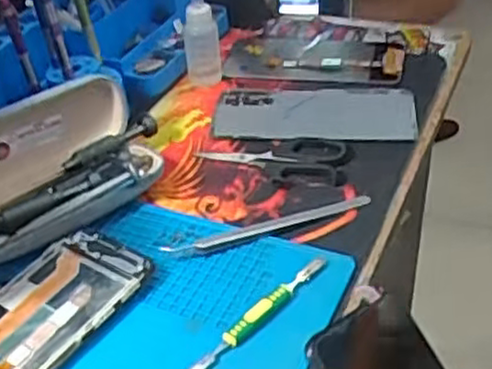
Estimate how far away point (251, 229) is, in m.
0.47
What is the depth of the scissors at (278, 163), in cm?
53.2
